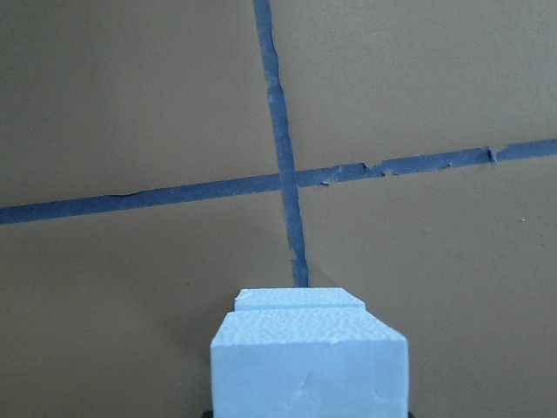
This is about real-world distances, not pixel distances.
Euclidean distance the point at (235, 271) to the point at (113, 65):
0.141 m
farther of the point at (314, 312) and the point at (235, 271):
the point at (235, 271)
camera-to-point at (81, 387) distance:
0.230 m
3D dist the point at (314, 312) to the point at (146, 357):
0.115 m
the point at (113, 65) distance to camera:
0.240 m
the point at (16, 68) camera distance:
0.237 m
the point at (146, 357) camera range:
0.232 m
